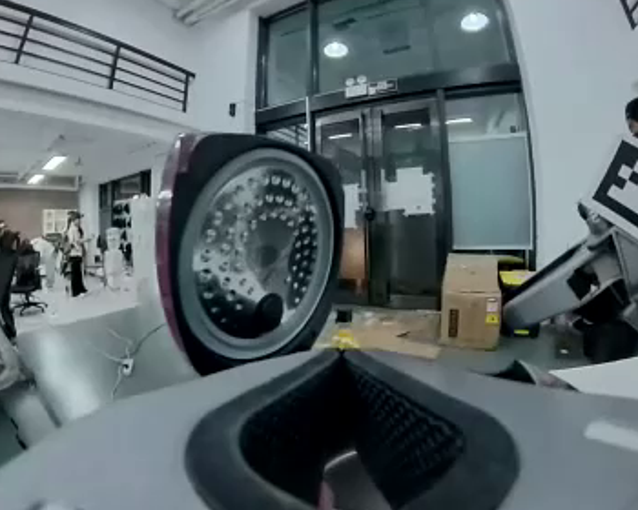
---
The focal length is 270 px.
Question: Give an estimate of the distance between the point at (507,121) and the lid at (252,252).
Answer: Roughly 3.26 meters

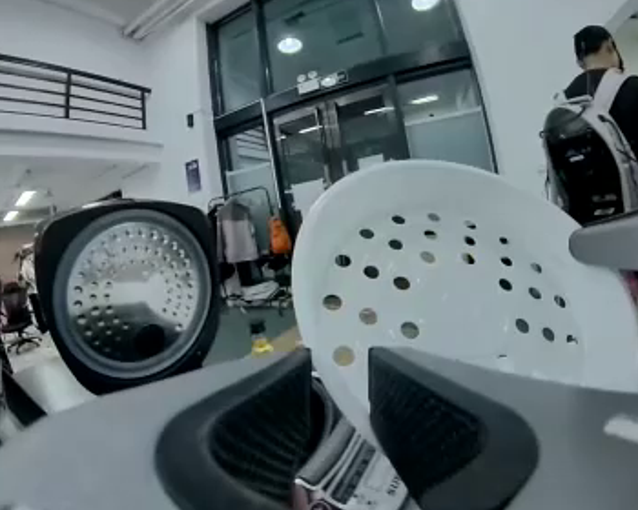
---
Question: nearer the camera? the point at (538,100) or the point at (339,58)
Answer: The point at (538,100)

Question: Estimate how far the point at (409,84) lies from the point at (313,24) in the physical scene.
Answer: Roughly 1.59 meters

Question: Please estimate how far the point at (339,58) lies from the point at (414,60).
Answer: Roughly 0.93 meters

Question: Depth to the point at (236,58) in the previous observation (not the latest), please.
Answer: Roughly 3.41 meters

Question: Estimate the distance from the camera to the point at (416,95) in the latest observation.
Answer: Roughly 2.60 meters

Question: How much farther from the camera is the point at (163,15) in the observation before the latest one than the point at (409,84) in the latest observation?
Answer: 0.48 meters

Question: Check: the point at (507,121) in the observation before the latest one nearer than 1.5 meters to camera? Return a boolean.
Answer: False

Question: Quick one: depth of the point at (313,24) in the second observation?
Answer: Roughly 2.83 meters

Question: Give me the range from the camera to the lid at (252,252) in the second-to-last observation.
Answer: Roughly 0.28 meters

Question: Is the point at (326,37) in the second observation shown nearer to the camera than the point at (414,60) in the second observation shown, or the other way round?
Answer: The point at (414,60) in the second observation shown

